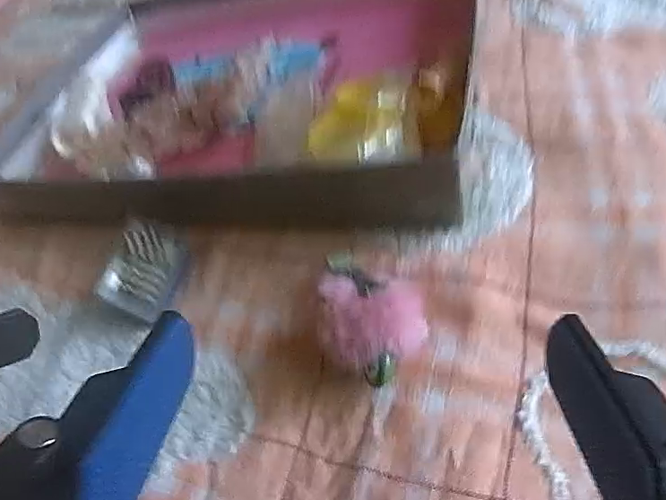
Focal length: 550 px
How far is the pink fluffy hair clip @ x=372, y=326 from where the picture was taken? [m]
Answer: about 0.181 metres
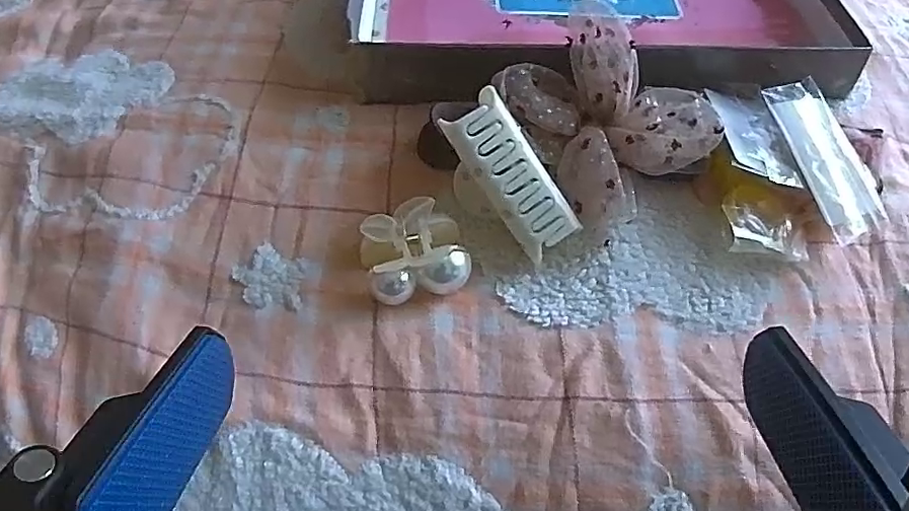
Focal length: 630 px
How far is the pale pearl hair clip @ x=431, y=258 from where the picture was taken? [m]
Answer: about 0.252 metres
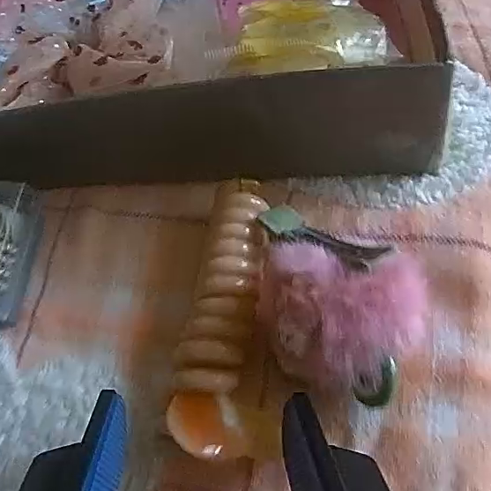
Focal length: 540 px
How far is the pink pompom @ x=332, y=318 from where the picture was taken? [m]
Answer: about 0.113 metres
